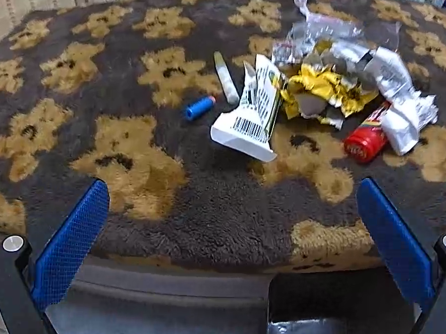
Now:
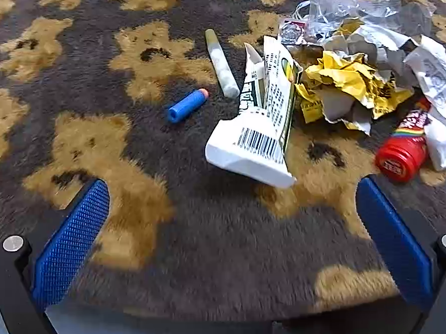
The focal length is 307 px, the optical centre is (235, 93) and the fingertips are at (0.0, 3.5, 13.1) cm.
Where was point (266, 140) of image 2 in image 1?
[253, 125]
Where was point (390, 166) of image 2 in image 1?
[354, 150]
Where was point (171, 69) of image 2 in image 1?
[187, 83]
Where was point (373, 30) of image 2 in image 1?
[341, 47]
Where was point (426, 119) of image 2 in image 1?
[385, 113]
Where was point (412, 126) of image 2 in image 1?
[373, 119]
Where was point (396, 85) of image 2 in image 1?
[362, 89]
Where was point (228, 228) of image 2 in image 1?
[227, 192]
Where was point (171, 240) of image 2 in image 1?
[185, 200]
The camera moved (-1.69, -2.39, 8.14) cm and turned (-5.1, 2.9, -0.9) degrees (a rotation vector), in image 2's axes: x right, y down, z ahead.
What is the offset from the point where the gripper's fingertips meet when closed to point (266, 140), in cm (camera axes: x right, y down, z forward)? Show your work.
In image 1: (253, 125)
Lens distortion: small
With the camera's turn undone = (253, 125) rotated by (5.1, -2.9, 0.9) degrees = (237, 98)
Disparity in y = 98 - 140 = -42 px
Pixels from centre = 98 - 93 = 5 px
Depth = (focal length · move down - pixels from centre · move ahead) / disparity = (307 · (-2.39) - 5 · 8.14) / (-42) = (-733.73 - 40.7) / (-42) = -774.43 / (-42) = 18.4 cm
Right of the camera = (x - centre x) · depth / focal length = (266 - 235) · 18.4 / 307 = 1.9 cm
Down from the camera = (y - centre y) · depth / focal length = (140 - 93) · 18.4 / 307 = 2.8 cm
From the fingertips = (right, down, depth) - fingertips = (1.9, 2.8, 18.4) - (0.0, 3.5, 13.1) = (1.9, -0.7, 5.3) cm
Between the fingers? no
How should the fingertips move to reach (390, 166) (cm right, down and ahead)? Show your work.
In image 1: (354, 150)
Lens distortion: too large to triangulate
Depth ≈ 20.6 cm
Right of the camera ≈ 11.8 cm
Down from the camera ≈ 5.6 cm
From the fingertips = (right, down, depth) - fingertips = (11.8, 5.6, 20.6) - (0.0, 3.5, 13.1) = (11.8, 2.1, 7.5) cm
Between the fingers? no
